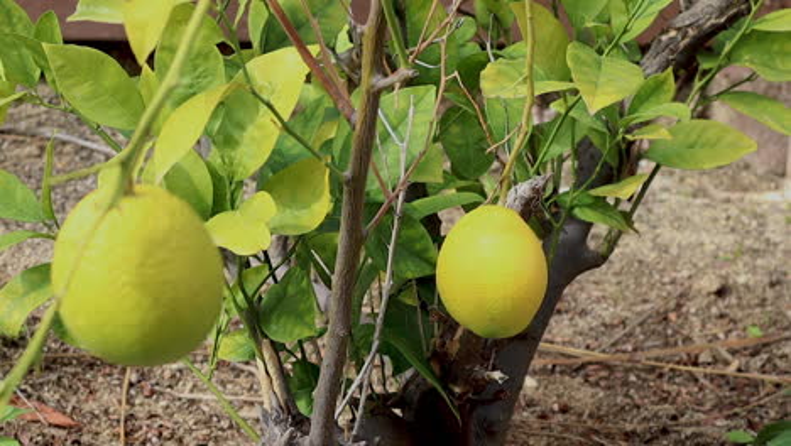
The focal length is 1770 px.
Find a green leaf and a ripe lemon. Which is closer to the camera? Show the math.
Green leaf: pixel (257, 119), depth ≈ 99.9 cm
Ripe lemon: pixel (137, 277), depth ≈ 69.2 cm
Comparison: 69.2 < 99.9
Closer: ripe lemon
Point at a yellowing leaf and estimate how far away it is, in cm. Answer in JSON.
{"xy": [186, 127], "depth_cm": 83.1}
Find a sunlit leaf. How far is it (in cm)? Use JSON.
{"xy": [700, 146], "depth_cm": 116.5}
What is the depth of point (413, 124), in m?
1.075
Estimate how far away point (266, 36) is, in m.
1.139
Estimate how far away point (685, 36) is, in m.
1.248
